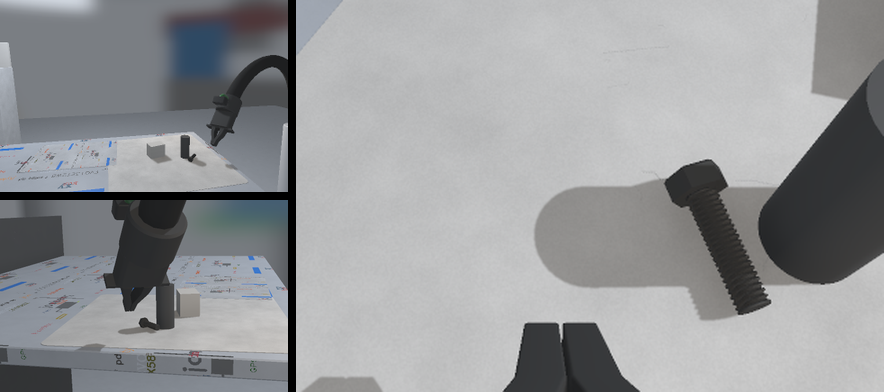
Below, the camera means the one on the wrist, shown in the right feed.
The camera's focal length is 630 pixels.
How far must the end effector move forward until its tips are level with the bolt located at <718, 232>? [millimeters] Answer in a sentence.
To be level with the bolt located at <718, 232>, the gripper must still advance 58 millimeters.
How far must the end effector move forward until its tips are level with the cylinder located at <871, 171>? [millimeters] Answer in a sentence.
To be level with the cylinder located at <871, 171>, the gripper must still advance 15 millimeters.
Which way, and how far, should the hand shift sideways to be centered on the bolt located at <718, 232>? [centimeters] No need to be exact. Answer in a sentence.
The lateral offset of the bolt located at <718, 232> from the gripper fingertips is 5 centimeters to the right.
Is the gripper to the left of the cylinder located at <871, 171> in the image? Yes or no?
Yes
